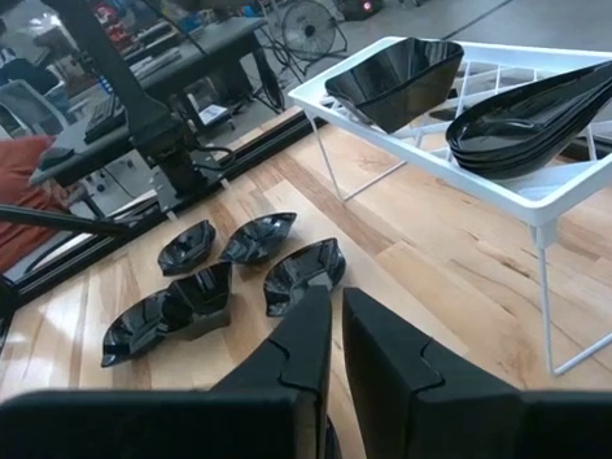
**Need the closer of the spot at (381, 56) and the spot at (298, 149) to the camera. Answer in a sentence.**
The spot at (381, 56) is nearer the lens.

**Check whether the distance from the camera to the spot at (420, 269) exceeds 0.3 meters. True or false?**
True.

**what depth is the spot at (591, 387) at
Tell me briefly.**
Somewhere near 0.264 meters.

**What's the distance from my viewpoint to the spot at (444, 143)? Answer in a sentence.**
Its depth is about 0.285 meters.

